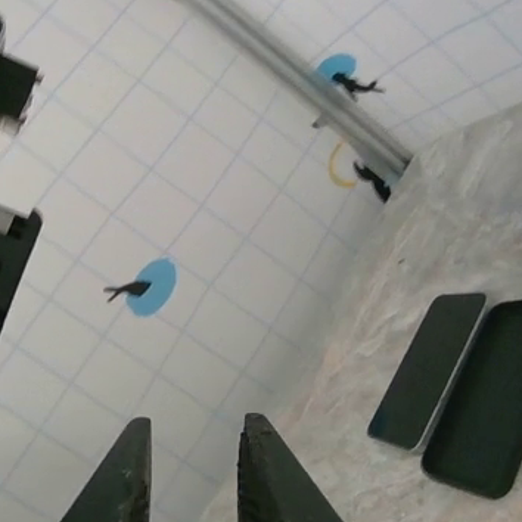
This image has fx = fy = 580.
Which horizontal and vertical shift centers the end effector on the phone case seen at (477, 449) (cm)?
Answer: 19.3 to the right, 22.7 down
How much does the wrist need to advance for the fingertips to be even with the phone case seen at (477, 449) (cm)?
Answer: 21.9
